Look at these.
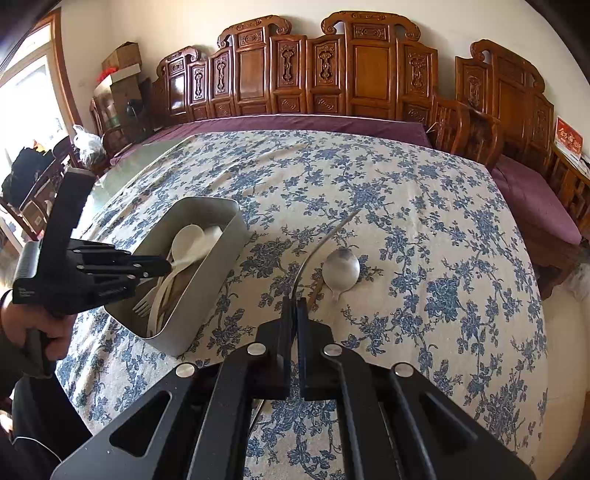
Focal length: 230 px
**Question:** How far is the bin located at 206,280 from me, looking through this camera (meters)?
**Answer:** 0.235

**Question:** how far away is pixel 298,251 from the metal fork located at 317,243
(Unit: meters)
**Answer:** 0.027

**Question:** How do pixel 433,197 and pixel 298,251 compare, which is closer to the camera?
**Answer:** pixel 298,251

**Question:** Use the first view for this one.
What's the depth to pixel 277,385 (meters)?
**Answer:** 0.065

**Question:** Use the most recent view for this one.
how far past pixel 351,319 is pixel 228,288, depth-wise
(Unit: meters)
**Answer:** 0.042

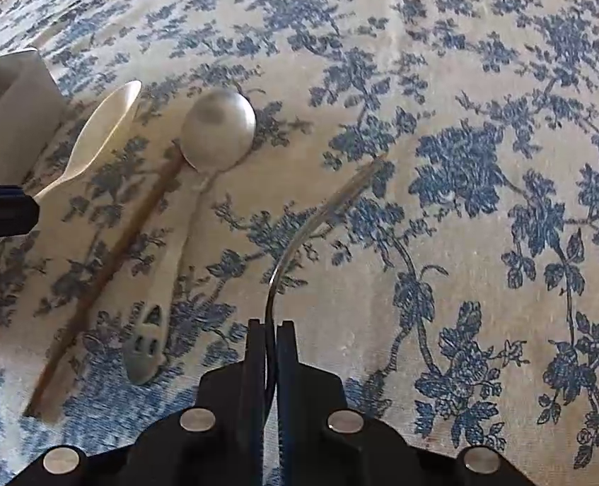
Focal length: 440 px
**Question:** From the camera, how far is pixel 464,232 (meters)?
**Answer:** 0.191

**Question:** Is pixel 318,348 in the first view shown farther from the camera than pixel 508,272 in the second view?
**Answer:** No

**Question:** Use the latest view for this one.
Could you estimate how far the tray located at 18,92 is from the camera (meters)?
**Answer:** 0.228

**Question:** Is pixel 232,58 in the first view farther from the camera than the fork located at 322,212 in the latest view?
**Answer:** Yes

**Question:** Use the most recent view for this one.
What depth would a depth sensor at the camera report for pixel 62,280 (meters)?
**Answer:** 0.200

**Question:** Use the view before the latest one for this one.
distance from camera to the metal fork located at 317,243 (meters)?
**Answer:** 0.301

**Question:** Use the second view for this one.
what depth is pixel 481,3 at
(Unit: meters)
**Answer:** 0.313

